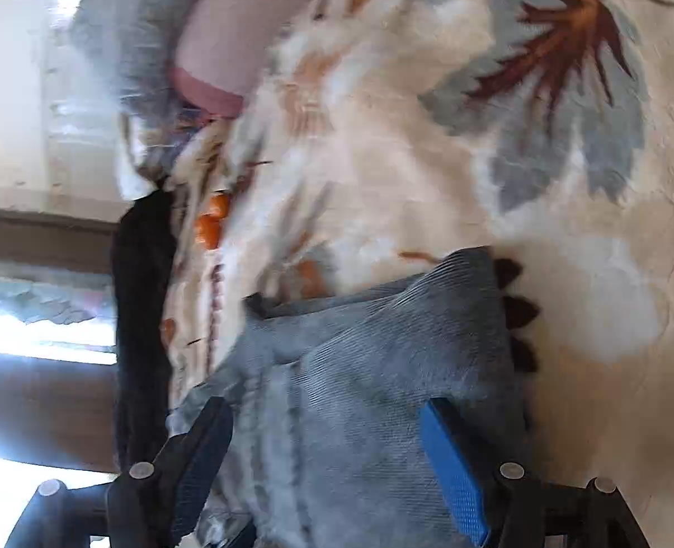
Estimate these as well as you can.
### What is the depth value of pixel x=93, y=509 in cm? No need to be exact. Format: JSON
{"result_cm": 5}

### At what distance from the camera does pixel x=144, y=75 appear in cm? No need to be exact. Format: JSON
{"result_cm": 51}

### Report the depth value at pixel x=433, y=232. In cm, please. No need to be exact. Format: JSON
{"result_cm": 16}

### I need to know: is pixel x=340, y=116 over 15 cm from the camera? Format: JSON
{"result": true}

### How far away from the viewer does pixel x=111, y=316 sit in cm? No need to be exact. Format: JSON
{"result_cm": 111}

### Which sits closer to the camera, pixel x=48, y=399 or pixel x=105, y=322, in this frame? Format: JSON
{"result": "pixel x=48, y=399"}

